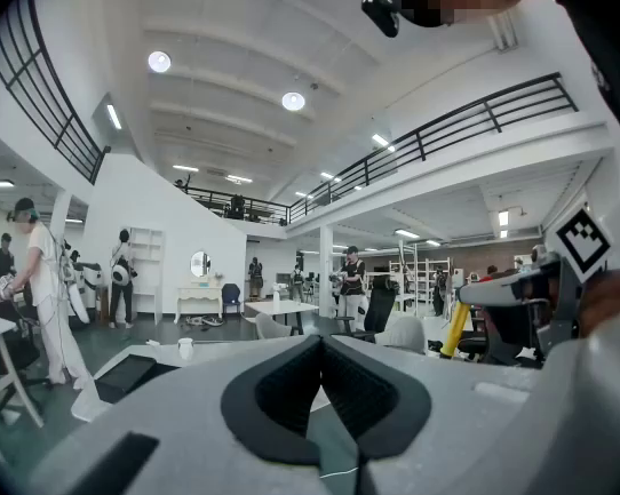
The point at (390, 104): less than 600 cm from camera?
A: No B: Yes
B
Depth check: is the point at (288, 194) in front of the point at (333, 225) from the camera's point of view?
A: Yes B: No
B
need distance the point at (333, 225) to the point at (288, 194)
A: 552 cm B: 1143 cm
A
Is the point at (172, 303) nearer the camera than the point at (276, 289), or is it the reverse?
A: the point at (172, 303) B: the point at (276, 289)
B
